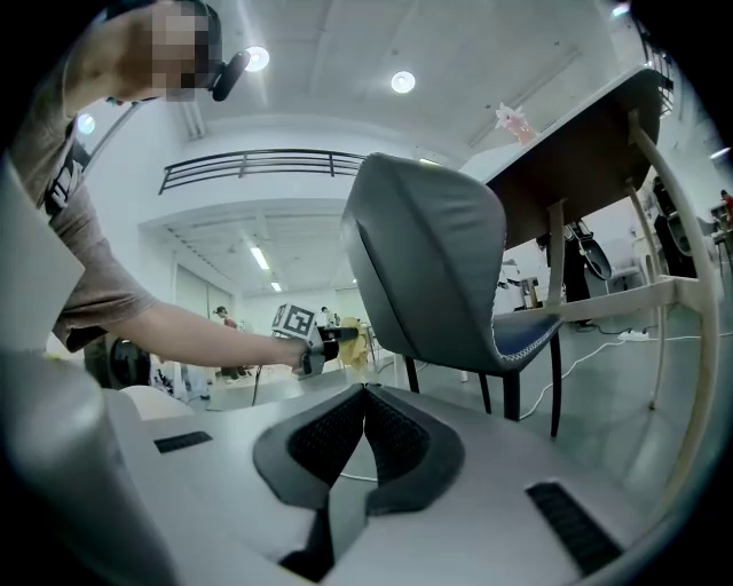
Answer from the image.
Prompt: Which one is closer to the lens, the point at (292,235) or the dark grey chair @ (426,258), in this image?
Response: The dark grey chair @ (426,258).

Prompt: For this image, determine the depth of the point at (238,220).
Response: Around 258.8 cm.

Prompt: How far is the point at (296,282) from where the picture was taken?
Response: Around 664.6 cm.

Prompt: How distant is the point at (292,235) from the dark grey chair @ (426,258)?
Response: Around 394.9 cm.

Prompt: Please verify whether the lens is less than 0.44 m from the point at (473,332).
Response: Yes.

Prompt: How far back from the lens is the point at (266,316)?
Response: Around 651.5 cm.

